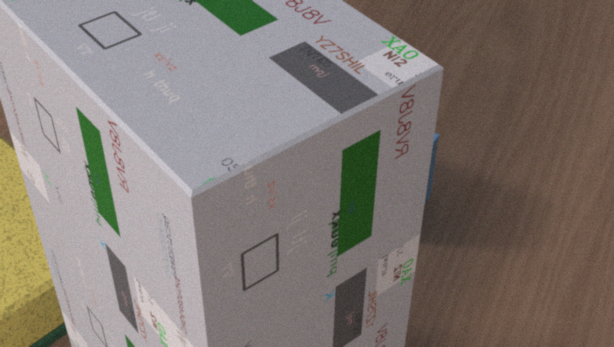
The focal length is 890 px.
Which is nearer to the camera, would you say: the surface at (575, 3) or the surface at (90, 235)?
surface at (90, 235)
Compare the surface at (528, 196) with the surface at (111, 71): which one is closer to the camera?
surface at (111, 71)
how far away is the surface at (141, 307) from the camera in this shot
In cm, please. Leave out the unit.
20.7
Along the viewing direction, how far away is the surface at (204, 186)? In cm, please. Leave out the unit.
15.2
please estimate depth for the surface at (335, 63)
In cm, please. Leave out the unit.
17.7
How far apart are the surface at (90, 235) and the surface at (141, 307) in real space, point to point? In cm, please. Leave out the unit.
2.3
